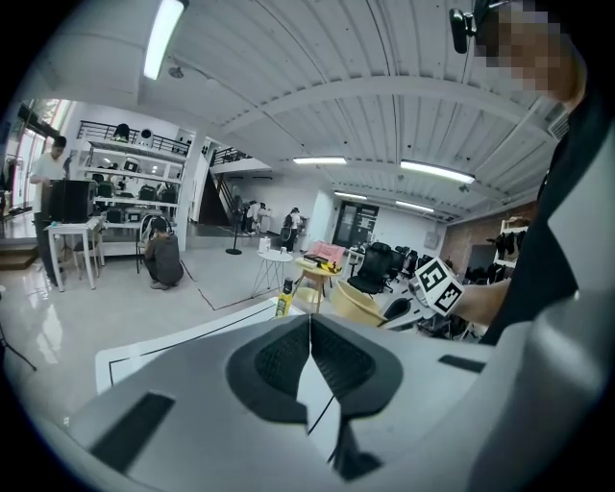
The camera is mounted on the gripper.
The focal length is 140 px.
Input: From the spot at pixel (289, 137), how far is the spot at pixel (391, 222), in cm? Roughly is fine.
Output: 413 cm
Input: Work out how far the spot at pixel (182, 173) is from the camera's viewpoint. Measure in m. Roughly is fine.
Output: 2.19 m
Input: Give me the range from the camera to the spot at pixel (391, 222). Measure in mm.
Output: 4642 mm
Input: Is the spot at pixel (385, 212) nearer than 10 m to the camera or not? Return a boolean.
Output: True
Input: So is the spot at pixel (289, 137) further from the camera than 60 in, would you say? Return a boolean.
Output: True
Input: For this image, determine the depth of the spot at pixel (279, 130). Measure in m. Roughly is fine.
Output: 2.37 m
